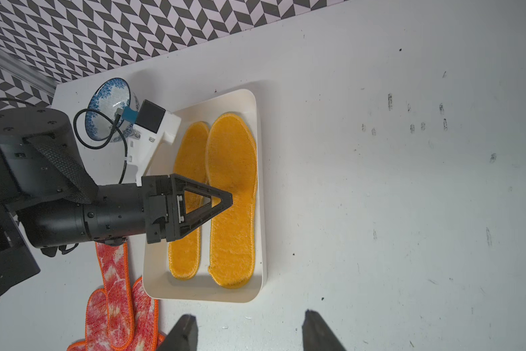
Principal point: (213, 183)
What is the vector from the point where the gripper's fingertips close together to the yellow insole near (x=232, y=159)? Camera axes: x right, y up, z backward. Unit: m. -> (0.000, 0.096, -0.241)
